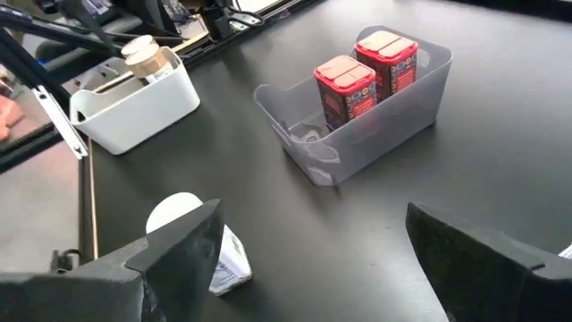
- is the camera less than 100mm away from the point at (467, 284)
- Yes
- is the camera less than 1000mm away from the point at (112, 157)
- Yes
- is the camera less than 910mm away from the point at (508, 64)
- Yes
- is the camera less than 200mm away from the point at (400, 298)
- No
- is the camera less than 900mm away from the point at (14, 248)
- Yes
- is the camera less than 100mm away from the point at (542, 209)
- No
